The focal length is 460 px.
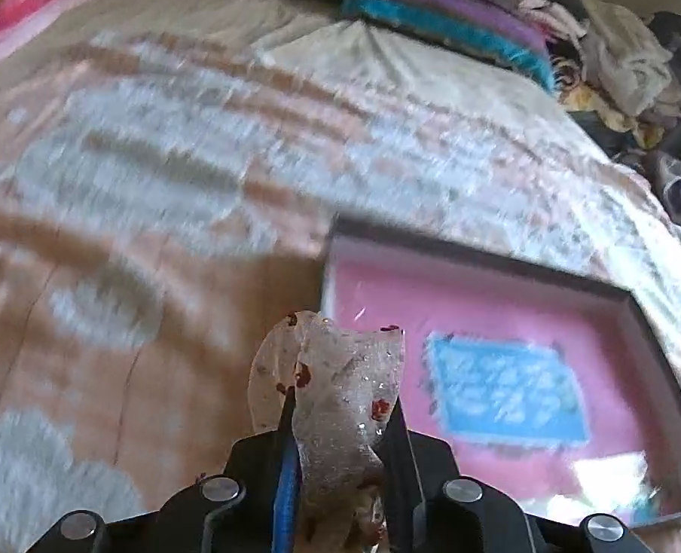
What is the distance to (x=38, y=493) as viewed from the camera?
170 millimetres

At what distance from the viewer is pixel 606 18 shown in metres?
1.462

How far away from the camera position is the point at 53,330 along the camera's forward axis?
0.235 m

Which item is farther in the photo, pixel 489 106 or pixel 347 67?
pixel 489 106

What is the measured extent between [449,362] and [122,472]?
216 mm

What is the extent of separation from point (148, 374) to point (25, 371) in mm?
74

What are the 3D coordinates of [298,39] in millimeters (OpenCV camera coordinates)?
(-76, -434, 770)

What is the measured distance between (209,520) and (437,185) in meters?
0.460

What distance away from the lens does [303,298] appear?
31.2cm

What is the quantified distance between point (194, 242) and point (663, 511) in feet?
1.330

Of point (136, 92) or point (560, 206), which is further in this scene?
point (560, 206)

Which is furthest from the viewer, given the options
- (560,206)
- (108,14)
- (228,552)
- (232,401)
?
(108,14)

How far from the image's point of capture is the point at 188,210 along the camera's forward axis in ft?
1.136

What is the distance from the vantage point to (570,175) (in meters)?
0.665

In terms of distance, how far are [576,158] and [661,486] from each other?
1.890 feet

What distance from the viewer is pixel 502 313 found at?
35.8 centimetres

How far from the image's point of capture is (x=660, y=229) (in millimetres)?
644

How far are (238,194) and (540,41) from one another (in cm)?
114.6

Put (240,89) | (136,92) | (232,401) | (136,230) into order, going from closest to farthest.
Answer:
(232,401) < (136,230) < (136,92) < (240,89)

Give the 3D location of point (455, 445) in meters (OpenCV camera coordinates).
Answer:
(0.069, 0.100, 0.258)

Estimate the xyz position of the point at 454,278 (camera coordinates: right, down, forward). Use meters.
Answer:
(0.091, 0.001, 0.365)

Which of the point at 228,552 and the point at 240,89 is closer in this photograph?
the point at 228,552

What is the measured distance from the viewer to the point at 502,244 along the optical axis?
17.48 inches
